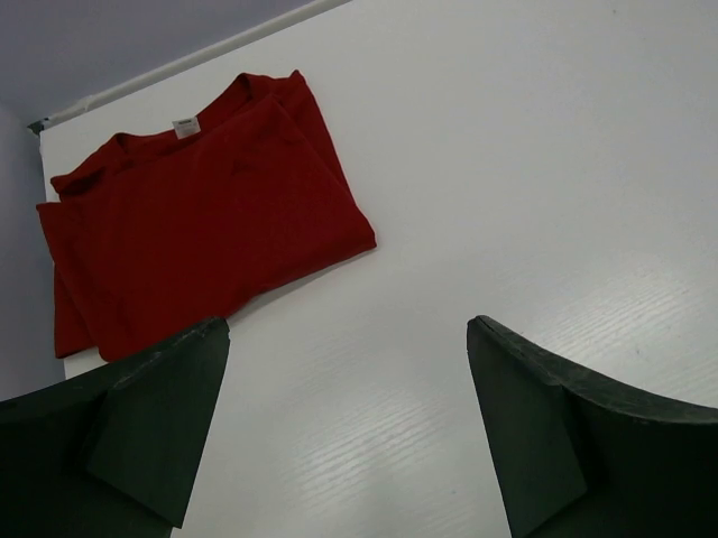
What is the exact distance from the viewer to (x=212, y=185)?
41.4 cm

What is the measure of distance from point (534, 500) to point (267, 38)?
1.901 feet

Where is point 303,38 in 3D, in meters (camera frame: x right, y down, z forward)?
(-0.071, -0.287, 0.528)

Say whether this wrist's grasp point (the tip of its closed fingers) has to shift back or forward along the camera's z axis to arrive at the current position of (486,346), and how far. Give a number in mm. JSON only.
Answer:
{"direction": "back", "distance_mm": 21}

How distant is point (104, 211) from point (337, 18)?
35.5cm

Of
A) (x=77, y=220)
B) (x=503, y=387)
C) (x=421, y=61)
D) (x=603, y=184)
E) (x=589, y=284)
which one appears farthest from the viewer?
(x=421, y=61)

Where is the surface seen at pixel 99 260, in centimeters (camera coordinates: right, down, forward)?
(-23.5, -1.3, 39.0)

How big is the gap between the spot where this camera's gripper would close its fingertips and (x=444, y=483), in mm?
206

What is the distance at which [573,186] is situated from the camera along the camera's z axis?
0.385 meters

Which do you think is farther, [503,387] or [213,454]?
[213,454]

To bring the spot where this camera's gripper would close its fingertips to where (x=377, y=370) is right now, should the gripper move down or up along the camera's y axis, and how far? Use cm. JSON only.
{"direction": "down", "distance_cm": 5.7}

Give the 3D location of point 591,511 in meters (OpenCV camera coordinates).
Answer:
(0.038, 0.039, 0.072)

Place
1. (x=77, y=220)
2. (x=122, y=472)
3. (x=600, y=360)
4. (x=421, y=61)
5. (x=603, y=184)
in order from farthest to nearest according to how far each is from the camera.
(x=421, y=61)
(x=77, y=220)
(x=603, y=184)
(x=600, y=360)
(x=122, y=472)

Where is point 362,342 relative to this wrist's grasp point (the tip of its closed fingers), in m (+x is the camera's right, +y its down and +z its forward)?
(0.006, 0.037, 0.202)

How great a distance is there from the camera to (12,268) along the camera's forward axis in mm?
411

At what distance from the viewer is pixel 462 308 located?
35.2cm

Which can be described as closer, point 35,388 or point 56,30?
point 35,388

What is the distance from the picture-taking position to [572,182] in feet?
1.271

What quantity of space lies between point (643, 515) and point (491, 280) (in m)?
0.305

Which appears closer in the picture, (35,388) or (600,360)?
(600,360)

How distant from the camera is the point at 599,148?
39.9 cm

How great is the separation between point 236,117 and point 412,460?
348mm

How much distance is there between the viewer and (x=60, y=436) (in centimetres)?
7.0

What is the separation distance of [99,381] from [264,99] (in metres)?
0.390

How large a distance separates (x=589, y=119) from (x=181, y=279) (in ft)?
1.320

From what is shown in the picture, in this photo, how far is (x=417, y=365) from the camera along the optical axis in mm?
337

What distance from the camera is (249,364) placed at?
1.172 feet
